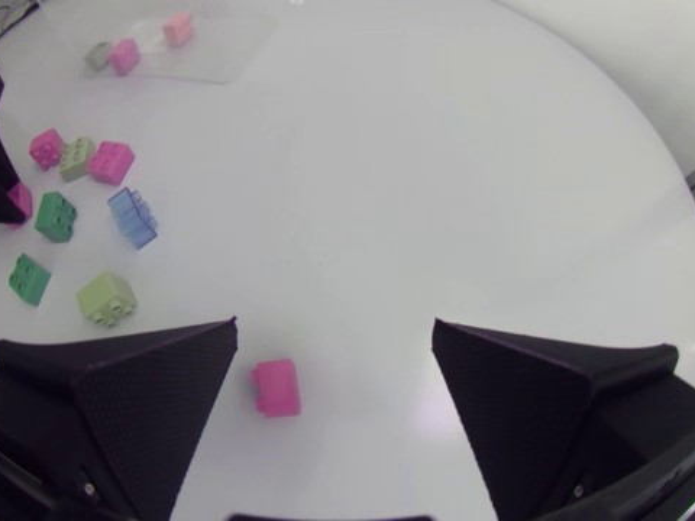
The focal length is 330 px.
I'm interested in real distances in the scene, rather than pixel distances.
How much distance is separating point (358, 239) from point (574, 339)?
0.659 ft

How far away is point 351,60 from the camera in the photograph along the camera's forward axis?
30.0cm

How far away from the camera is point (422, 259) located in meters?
0.232

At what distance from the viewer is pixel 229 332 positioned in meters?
0.101

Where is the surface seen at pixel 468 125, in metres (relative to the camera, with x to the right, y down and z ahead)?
(0.118, -0.130, 0.286)

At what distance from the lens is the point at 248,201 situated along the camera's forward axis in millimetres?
231

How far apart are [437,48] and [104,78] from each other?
40.6 cm

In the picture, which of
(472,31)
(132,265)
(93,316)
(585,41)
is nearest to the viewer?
(93,316)

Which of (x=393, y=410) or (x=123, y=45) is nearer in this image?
(x=393, y=410)

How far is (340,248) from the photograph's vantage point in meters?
0.228

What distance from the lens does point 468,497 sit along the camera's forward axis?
0.176 metres

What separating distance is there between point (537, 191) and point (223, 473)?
342mm

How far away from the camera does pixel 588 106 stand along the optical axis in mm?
347

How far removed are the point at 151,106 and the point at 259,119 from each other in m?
0.119

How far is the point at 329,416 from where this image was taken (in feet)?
0.621

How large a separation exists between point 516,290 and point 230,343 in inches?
8.43

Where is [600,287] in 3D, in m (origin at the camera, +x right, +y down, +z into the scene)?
(0.240, 0.029, 0.245)

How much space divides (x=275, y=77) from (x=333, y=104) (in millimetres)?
69

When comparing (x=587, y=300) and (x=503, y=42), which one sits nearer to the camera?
(x=587, y=300)

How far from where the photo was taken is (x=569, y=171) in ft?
0.946

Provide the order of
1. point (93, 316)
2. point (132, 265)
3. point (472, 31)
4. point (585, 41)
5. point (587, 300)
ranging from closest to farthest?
point (93, 316) → point (132, 265) → point (587, 300) → point (472, 31) → point (585, 41)

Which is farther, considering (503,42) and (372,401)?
(503,42)

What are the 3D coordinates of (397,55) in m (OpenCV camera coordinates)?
(0.057, -0.227, 0.312)
